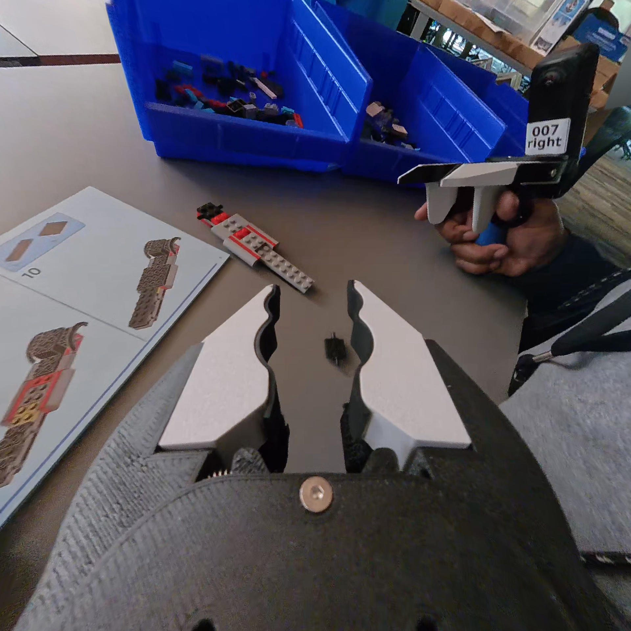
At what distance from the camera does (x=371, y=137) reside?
433 mm

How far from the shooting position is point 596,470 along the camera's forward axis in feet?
0.530

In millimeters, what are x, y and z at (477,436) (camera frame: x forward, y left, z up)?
(64, -39, -29)

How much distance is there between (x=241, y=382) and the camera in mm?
78

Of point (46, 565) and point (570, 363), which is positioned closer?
point (46, 565)

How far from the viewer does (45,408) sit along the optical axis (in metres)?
0.138

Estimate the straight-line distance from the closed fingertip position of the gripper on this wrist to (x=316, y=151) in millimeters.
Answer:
215

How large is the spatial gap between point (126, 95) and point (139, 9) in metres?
0.154

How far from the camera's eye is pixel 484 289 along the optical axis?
1.072 feet

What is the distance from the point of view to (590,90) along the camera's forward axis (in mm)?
238

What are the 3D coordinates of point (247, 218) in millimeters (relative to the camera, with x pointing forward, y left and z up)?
(260, 67, 96)

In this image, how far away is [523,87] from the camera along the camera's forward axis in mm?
1851

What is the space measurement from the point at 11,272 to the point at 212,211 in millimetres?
139

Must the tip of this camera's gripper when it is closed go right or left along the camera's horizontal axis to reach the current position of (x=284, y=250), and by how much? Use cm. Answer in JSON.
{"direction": "left", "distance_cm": 3.0}

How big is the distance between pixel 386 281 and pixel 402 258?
0.050 meters

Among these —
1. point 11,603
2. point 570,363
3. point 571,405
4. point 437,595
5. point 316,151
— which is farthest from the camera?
point 316,151

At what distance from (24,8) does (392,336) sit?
1.922ft

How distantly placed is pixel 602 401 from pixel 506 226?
177 millimetres

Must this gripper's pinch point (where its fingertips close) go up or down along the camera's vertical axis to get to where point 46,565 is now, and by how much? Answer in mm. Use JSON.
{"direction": "down", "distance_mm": 123}

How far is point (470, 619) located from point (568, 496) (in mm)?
198

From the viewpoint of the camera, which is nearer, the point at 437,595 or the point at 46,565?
the point at 437,595

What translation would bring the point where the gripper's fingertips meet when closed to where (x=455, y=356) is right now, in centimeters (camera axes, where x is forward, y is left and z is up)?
(10.1, -13.4, -5.5)

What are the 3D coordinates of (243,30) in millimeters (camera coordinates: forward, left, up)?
(390, 106, 420)

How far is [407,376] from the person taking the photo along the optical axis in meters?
0.080

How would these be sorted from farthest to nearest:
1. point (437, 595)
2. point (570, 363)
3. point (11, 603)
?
point (570, 363), point (11, 603), point (437, 595)

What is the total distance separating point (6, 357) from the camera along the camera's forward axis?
0.473 feet

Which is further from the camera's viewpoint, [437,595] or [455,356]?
[455,356]
